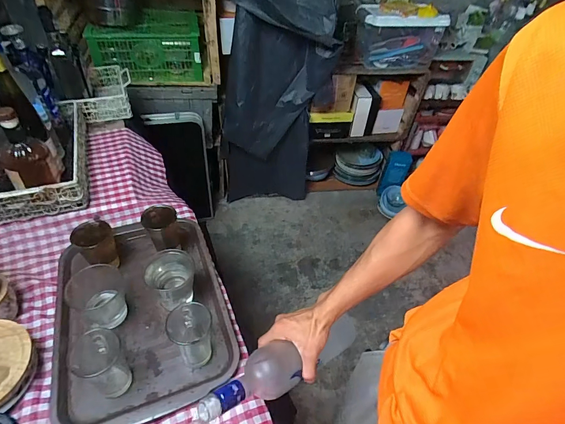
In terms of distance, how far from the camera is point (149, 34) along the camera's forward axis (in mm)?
1268

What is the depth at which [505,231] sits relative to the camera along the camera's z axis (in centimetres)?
26.7

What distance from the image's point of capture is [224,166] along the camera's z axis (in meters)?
1.70

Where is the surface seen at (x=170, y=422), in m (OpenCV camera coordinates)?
(-0.176, 0.331, 0.536)

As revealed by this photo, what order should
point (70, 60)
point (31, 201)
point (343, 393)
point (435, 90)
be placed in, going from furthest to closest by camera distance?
point (435, 90)
point (343, 393)
point (70, 60)
point (31, 201)

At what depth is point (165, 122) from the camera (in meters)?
1.36

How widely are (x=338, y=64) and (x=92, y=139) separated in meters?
0.96

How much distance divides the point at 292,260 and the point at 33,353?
44.74 inches

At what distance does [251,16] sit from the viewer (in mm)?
1218

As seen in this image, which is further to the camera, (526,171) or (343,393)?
(343,393)

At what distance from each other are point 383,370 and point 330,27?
3.854 feet

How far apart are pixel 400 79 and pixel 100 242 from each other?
1.43 m

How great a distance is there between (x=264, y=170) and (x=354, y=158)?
0.51 meters

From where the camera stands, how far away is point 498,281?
281mm

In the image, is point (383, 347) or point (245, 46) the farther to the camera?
point (245, 46)

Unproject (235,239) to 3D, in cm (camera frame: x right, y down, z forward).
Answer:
(-23.2, 13.5, 168.4)

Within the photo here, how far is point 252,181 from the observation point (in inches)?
71.18

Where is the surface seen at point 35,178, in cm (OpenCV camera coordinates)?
(-53.8, -7.3, 74.1)

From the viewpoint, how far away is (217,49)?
1283 millimetres

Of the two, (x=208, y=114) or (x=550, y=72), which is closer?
(x=550, y=72)

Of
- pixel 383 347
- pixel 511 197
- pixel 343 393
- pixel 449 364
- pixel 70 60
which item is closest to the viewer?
pixel 511 197

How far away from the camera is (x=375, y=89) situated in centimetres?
156.6

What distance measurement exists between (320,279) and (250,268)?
1.067 feet
